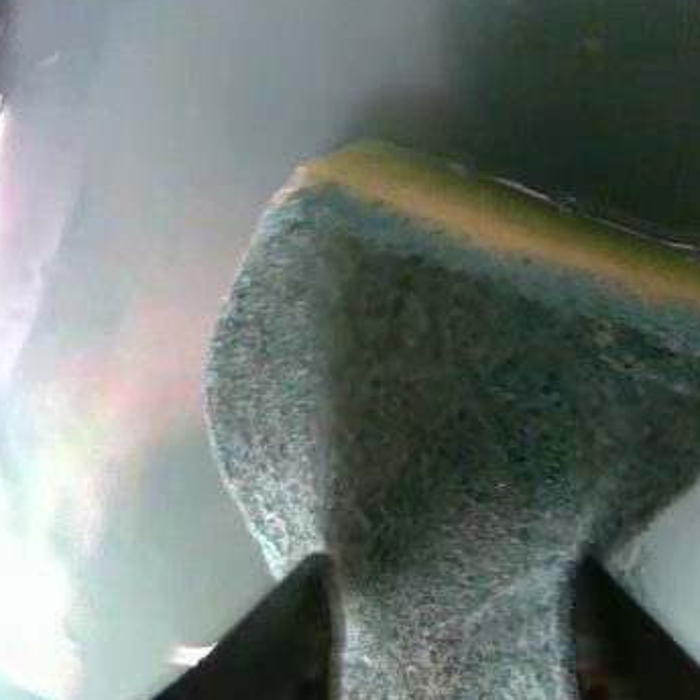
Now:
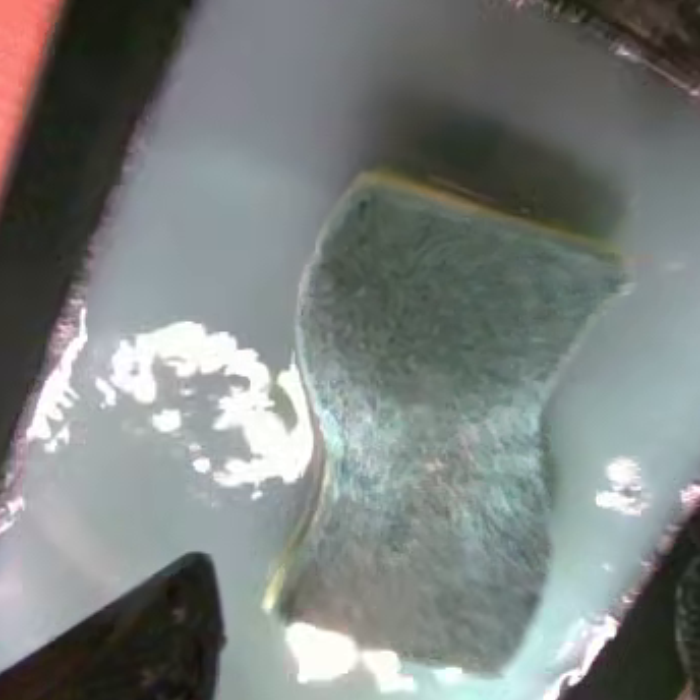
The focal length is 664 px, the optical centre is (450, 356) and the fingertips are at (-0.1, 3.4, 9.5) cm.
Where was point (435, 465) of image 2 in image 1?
[419, 658]
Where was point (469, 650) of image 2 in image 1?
out of view
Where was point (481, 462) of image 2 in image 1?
[498, 646]
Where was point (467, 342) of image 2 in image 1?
[479, 482]
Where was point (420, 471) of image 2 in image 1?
[396, 660]
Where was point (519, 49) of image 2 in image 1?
out of view
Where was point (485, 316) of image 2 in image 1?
[515, 444]
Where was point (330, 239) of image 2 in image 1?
[244, 280]
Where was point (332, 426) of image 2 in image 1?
[272, 556]
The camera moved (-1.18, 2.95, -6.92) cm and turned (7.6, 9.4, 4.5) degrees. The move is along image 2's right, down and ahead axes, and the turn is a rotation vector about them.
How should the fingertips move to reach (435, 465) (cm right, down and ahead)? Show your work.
In image 1: (419, 658)
Lens distortion: small
With the camera's turn undone = (419, 658) rotated by (-7.6, -9.4, -4.5) degrees = (331, 785)
Disparity in y = 785 - 465 = 320 px
Pixels from centre = 785 - 356 = 429 px
Depth = (focal length * move down - pixels from centre * move ahead) / disparity = (664 * 2.95 - 429 * (-6.92)) / 320 = (1958.8 - (-2968.68)) / 320 = 4927.48 / 320 = 15.4 cm
Right of the camera = (x - centre x) * depth / focal length = (435 - 450) * 15.4 / 664 = -0.3 cm
Down from the camera = (y - centre y) * depth / focal length = (465 - 356) * 15.4 / 664 = 2.5 cm
Offset = (right, down, depth) - fingertips = (-0.3, 2.5, 15.4) - (-0.1, 3.4, 9.5) = (-0.2, -0.9, 5.9) cm
Between the fingers? no
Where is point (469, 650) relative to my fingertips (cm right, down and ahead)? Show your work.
In image 1: out of view, so can't triangulate
Depth ~ 16.9 cm
Right of the camera = (x - centre x) * depth / focal length = (469 - 450) * 16.9 / 664 = 0.5 cm
Down from the camera = (y - centre y) * depth / focal length = (650 - 356) * 16.9 / 664 = 7.5 cm
Offset = (right, down, depth) - fingertips = (0.5, 7.5, 16.9) - (-0.1, 3.4, 9.5) = (0.6, 4.1, 7.4) cm
Between the fingers? no
